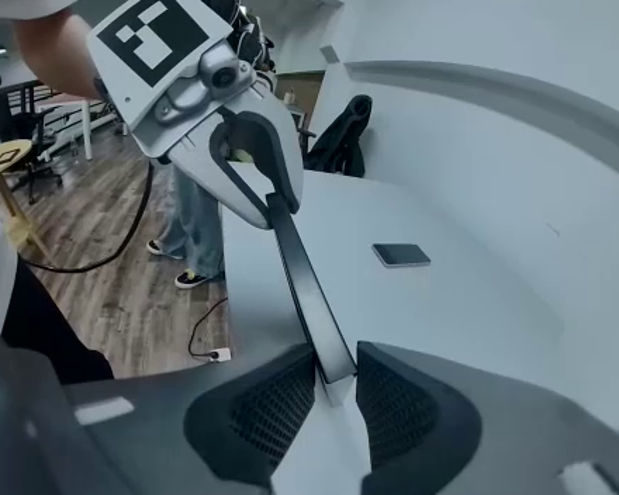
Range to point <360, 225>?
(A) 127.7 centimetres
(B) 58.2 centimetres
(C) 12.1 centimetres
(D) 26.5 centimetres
(B)
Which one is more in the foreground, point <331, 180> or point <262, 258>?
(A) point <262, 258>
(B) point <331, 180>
(A)
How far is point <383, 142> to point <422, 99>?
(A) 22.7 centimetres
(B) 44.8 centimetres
(B)
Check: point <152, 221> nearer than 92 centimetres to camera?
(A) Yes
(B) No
(B)
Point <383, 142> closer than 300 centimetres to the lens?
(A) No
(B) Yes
(B)
